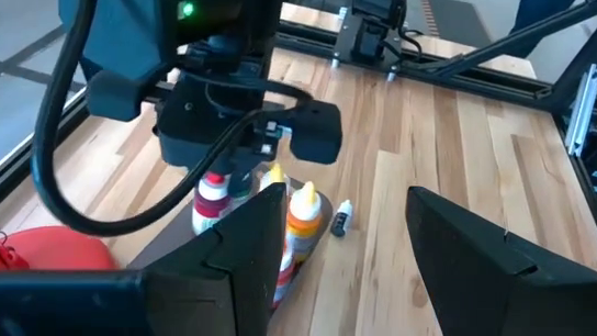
Distance and direction, both horizontal and vertical, from the gripper's aim to the orange-capped food coloring bottle located at (303, 225)?
(A) left by 0.028 m; down by 0.134 m
(B) right by 0.028 m; down by 0.134 m
(C) right by 0.028 m; up by 0.134 m
(D) left by 0.028 m; up by 0.134 m
-> (A) left by 0.028 m; down by 0.134 m
Is the orange-capped food coloring bottle located at (303, 225) still farther away than 0.4 m along the line the tool tip is pointing?
(A) No
(B) Yes
-> (A) No
